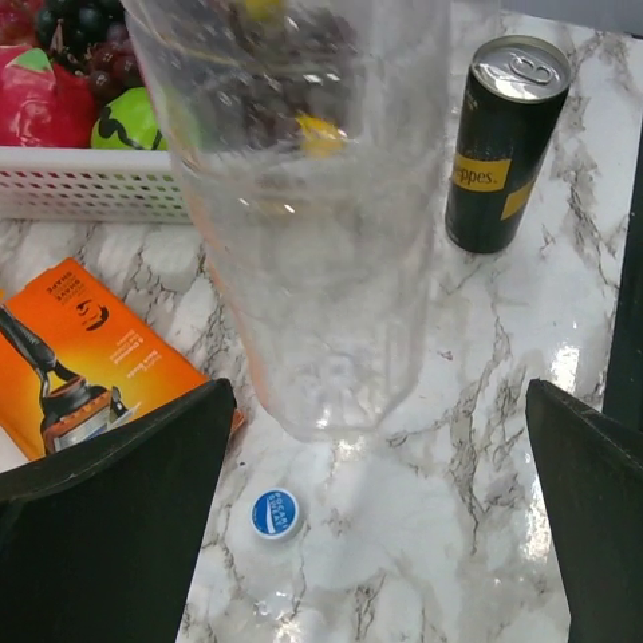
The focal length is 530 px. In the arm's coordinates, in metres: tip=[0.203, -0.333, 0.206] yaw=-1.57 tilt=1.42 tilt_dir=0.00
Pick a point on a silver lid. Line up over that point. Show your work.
Silver lid: pixel (520, 67)
Where the gripper would land: (386, 522)
Offset right in the image ≈ 0.072 m
Offset up in the image ≈ 0.208 m
Image right, in the arm's axes = (cos(yaw), sin(yaw)) = (cos(-1.57), sin(-1.57)) = (0.001, -1.000)
Image up, in the arm's axes = (-sin(yaw), cos(yaw)) = (1.000, 0.001)
Move = offset right * image right + offset up * image up = 0.072 * (0.001, -1.000) + 0.208 * (1.000, 0.001) = (0.208, -0.072) m
New position = tip + move = (0.203, -0.333) + (0.208, -0.072) = (0.411, -0.405) m
Length of the move = sqrt(0.208^2 + (-0.072)^2) = 0.220 m
Already lined up (within 0.02 m)? 0.220 >= 0.02, so no
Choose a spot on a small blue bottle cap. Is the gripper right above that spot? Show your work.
Small blue bottle cap: pixel (276, 515)
Where the gripper would land: (386, 522)
Offset right in the image ≈ -0.062 m
Offset up in the image ≈ 0.001 m
Image right, in the arm's axes = (cos(yaw), sin(yaw)) = (cos(-1.57), sin(-1.57)) = (0.001, -1.000)
Image up, in the arm's axes = (-sin(yaw), cos(yaw)) = (1.000, 0.001)
Move = offset right * image right + offset up * image up = -0.062 * (0.001, -1.000) + 0.001 * (1.000, 0.001) = (0.001, 0.062) m
New position = tip + move = (0.203, -0.333) + (0.001, 0.062) = (0.204, -0.271) m
Length of the move = sqrt(0.001^2 + 0.062^2) = 0.062 m
Lined up (within 0.02 m)? 0.062 >= 0.02, so no
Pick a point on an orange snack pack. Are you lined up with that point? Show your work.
Orange snack pack: pixel (64, 365)
Where the gripper would land: (386, 522)
Offset right in the image ≈ -0.205 m
Offset up in the image ≈ 0.088 m
Image right, in the arm's axes = (cos(yaw), sin(yaw)) = (cos(-1.57), sin(-1.57)) = (0.001, -1.000)
Image up, in the arm's axes = (-sin(yaw), cos(yaw)) = (1.000, 0.001)
Move = offset right * image right + offset up * image up = -0.205 * (0.001, -1.000) + 0.088 * (1.000, 0.001) = (0.088, 0.205) m
New position = tip + move = (0.203, -0.333) + (0.088, 0.205) = (0.291, -0.128) m
Length of the move = sqrt(0.088^2 + 0.205^2) = 0.223 m
Lined up (within 0.02 m)? 0.223 >= 0.02, so no
